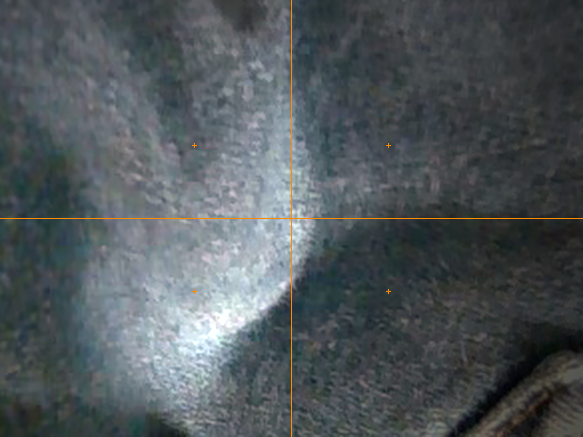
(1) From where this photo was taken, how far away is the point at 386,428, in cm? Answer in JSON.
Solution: {"answer_cm": 9.4}
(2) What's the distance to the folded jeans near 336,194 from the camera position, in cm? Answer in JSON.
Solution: {"answer_cm": 9.4}
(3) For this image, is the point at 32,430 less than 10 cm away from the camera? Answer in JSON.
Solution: {"answer": true}
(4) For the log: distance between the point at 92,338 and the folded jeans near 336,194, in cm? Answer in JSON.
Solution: {"answer_cm": 4.0}
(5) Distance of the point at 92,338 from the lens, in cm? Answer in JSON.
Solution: {"answer_cm": 8.9}
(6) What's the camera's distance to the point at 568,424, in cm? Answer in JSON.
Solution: {"answer_cm": 9.4}
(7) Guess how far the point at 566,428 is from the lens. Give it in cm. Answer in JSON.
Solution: {"answer_cm": 9.4}
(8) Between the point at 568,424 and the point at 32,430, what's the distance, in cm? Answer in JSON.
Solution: {"answer_cm": 7.4}
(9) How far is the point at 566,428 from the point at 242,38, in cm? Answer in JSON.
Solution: {"answer_cm": 6.8}
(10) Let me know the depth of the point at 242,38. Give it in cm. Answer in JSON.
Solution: {"answer_cm": 8.7}
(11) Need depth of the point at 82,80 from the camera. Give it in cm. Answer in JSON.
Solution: {"answer_cm": 8.7}
